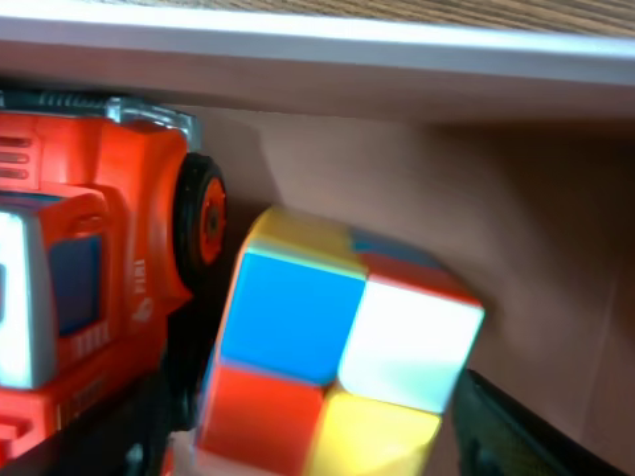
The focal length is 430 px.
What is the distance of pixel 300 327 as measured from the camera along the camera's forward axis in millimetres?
85

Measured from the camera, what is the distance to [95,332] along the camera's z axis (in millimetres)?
84

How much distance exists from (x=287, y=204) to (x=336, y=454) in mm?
71

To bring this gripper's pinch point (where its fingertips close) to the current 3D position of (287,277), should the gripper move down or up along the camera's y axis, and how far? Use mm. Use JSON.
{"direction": "up", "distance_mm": 26}

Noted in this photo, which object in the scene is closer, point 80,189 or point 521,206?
point 80,189

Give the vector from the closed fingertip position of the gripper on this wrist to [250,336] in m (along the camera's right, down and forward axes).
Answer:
(-0.012, -0.014, -0.010)

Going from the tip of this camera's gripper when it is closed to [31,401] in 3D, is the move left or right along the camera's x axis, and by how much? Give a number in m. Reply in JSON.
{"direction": "left", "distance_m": 0.047}

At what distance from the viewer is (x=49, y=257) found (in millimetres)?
72

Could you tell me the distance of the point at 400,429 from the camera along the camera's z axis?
0.09 m

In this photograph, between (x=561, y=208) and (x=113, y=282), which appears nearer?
(x=113, y=282)

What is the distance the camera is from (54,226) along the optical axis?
7.3cm

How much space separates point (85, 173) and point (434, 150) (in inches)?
3.69

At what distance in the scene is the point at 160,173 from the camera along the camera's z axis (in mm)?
95

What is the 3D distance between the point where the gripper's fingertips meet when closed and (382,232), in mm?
57

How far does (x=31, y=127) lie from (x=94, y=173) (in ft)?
0.05

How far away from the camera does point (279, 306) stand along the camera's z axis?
8.4 centimetres

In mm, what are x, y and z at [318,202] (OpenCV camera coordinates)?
(0, -11, 133)

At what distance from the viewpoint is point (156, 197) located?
9.4 centimetres

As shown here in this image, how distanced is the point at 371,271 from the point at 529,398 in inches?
3.89

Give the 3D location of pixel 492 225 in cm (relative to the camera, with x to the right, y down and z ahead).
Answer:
(5.4, -0.4, 13.3)

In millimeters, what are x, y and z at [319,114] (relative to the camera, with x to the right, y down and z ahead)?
(1, -35, 122)

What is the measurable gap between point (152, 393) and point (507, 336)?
0.362 ft

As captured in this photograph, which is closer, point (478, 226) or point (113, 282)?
point (113, 282)

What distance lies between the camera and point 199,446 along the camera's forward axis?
92 mm
